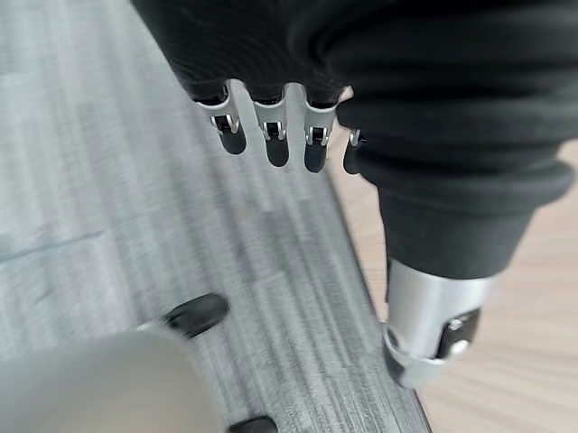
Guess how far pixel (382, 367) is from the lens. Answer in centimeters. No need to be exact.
65 centimeters

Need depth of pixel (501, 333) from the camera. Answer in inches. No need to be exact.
16 inches

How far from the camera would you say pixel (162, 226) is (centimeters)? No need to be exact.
58 centimeters

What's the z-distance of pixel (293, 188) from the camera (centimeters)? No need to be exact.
68 centimeters

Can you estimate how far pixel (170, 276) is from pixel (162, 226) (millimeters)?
102 millimeters

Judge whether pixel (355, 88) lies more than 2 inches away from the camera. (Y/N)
Y

